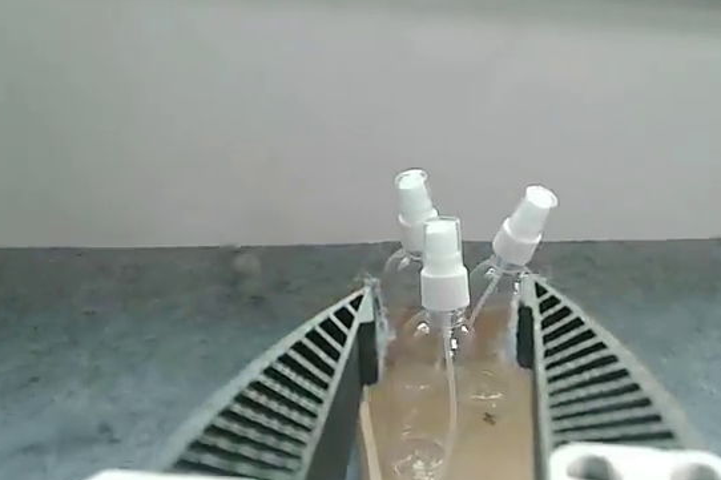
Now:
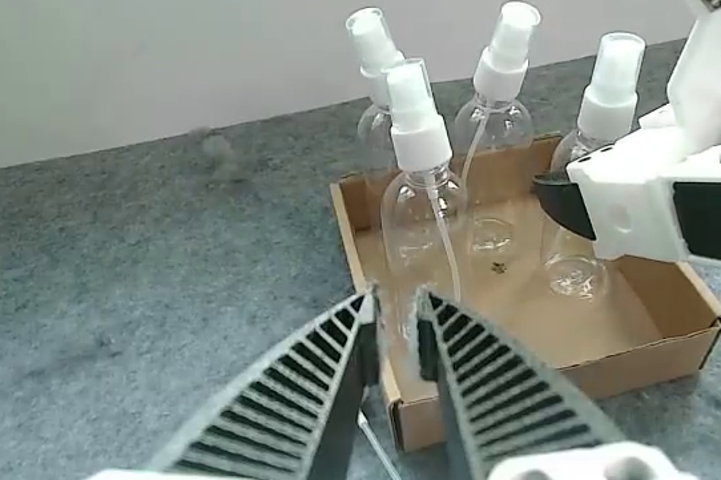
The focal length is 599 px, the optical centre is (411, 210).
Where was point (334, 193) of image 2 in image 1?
hidden
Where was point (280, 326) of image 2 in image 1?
hidden
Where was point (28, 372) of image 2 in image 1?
[28, 445]
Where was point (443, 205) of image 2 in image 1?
[454, 345]
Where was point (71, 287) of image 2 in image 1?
[84, 370]
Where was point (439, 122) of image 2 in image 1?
[463, 273]
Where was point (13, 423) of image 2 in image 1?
out of view
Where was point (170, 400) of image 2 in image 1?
out of view
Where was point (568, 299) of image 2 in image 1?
hidden
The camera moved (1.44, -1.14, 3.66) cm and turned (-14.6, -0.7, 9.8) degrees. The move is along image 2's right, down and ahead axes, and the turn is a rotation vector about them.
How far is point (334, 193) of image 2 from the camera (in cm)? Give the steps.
Match in image 1: hidden, so can't triangulate
Estimated depth ~ 33.7 cm
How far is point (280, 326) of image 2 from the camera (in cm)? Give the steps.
Match in image 1: hidden, so can't triangulate
Estimated depth ~ 32.1 cm
